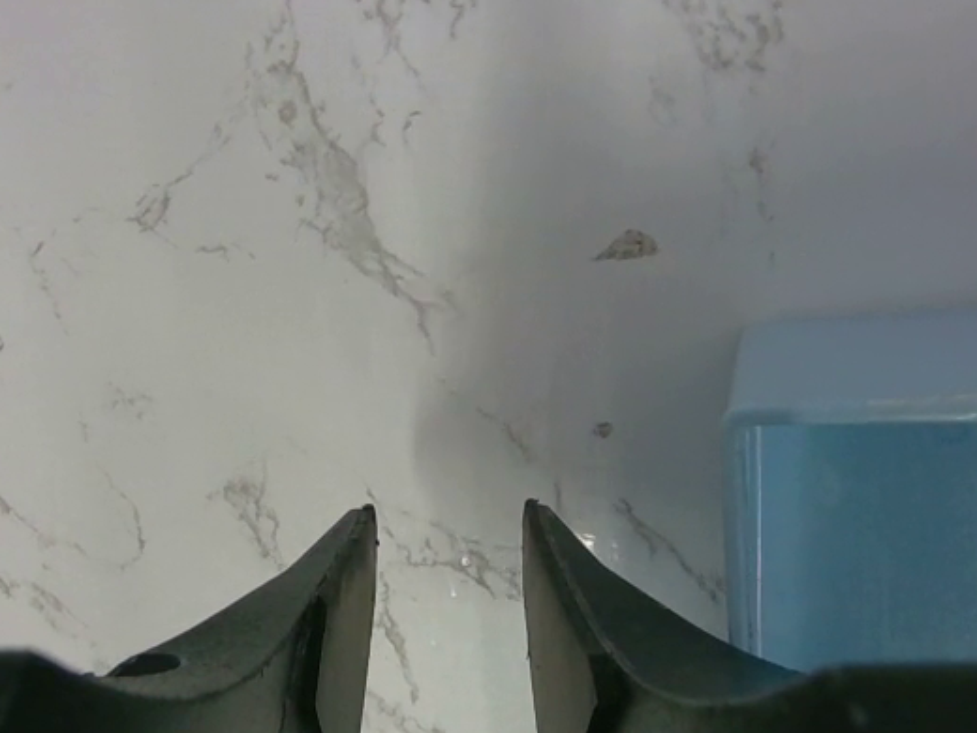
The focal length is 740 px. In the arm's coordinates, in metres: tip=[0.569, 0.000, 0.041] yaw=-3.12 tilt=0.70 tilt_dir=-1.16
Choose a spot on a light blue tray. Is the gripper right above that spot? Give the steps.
Light blue tray: at (885, 436)
Where the gripper would land: (477, 489)
Error right in the picture ~ 0.081 m
Error up in the picture ~ 0.019 m
Picture right, in the arm's axes = (cos(yaw), sin(yaw)) = (cos(-3.12), sin(-3.12)) = (-1.000, -0.022)
Picture up, in the arm's axes = (-sin(yaw), cos(yaw)) = (0.022, -1.000)
Move = error right * picture right + error up * picture up = 0.081 * (-1.000, -0.022) + 0.019 * (0.022, -1.000) = (-0.081, -0.021) m
Target = tip + move = (0.569, 0.000) + (-0.081, -0.021) = (0.488, -0.021) m
Distance to move = sqrt((-0.081)**2 + (-0.021)**2) = 0.084 m
Lined up (within 0.02 m)? 0.084 >= 0.02, so no
